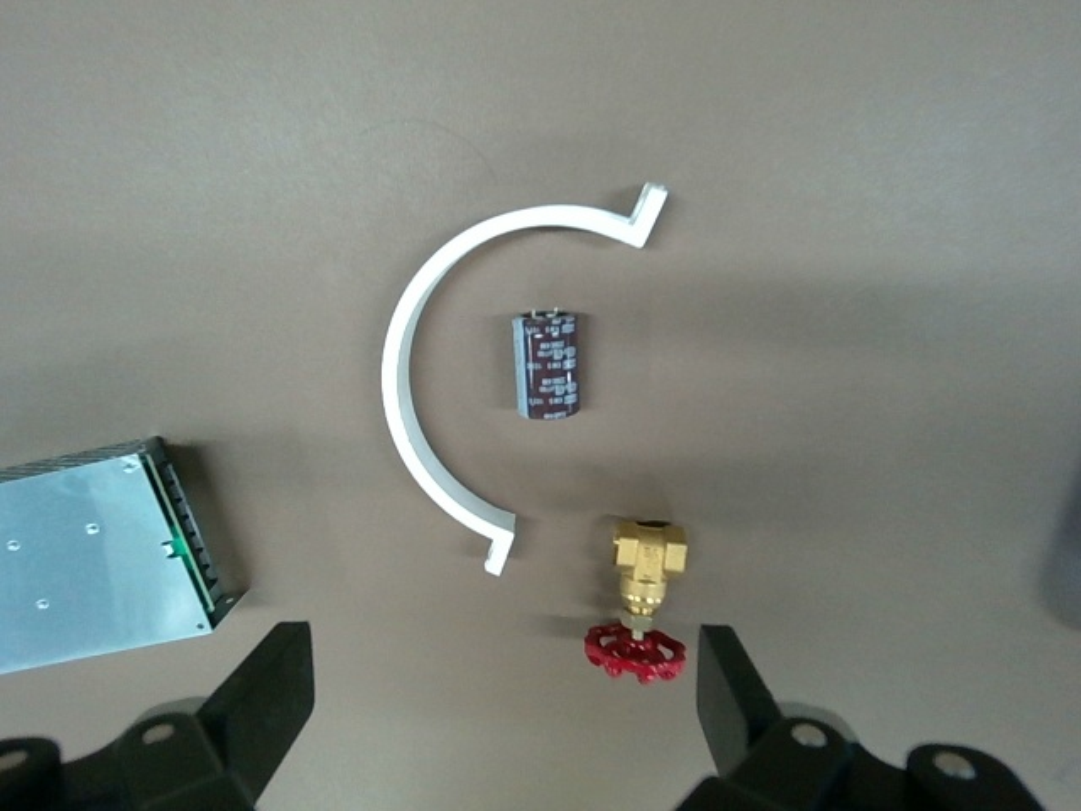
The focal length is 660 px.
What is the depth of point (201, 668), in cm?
37.5
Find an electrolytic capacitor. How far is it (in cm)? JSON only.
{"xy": [549, 365], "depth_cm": 29.2}
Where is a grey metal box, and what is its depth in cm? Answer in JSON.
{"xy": [102, 548], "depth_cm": 31.2}
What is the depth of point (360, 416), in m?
0.33
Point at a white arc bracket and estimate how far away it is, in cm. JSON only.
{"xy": [399, 401], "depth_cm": 30.6}
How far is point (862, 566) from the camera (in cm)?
34.7
